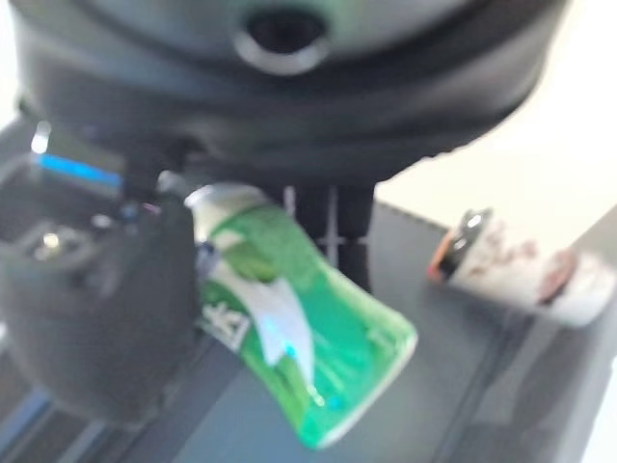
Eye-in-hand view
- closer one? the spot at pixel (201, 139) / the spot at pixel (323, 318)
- The spot at pixel (201, 139), by the look of it.
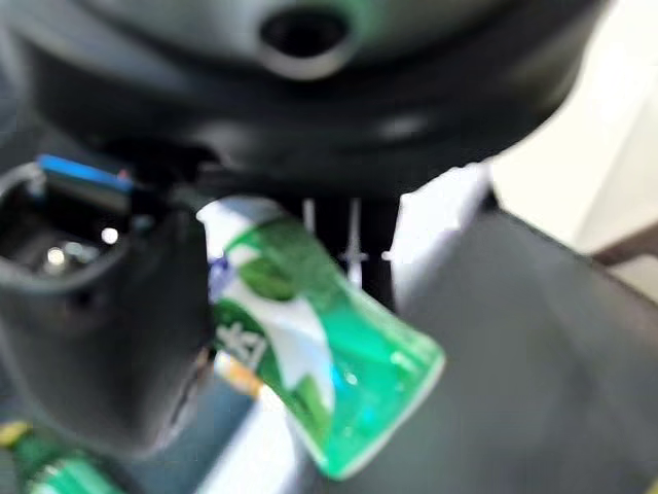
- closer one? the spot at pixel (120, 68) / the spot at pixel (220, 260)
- The spot at pixel (120, 68), by the look of it.
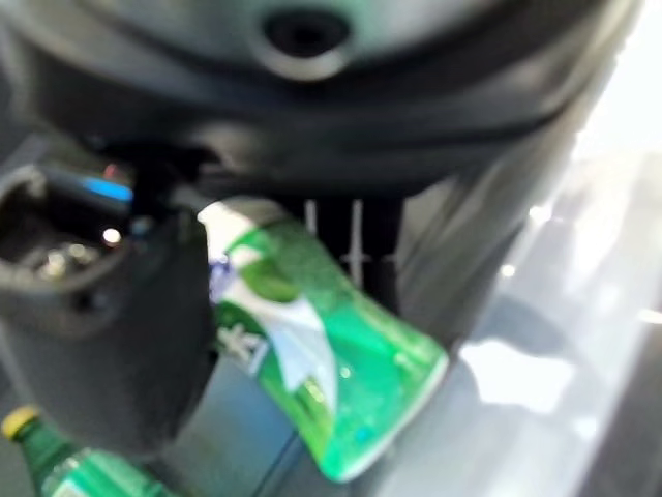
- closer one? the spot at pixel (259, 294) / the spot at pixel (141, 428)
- The spot at pixel (141, 428), by the look of it.
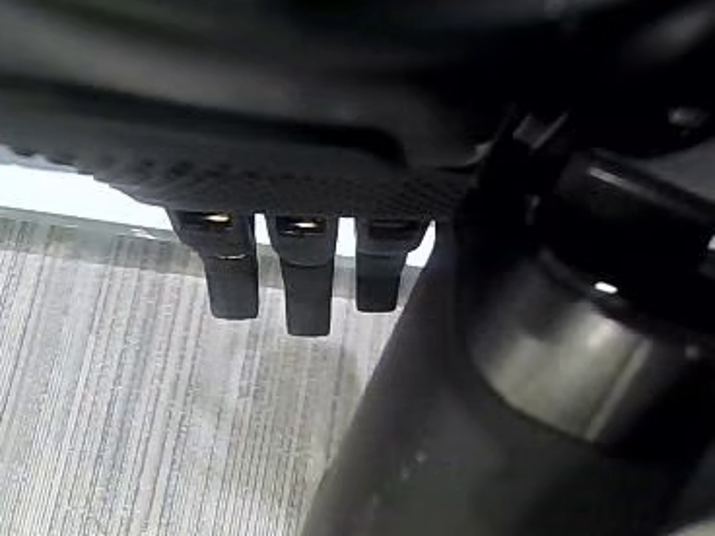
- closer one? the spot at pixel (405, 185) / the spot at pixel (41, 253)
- The spot at pixel (405, 185), by the look of it.
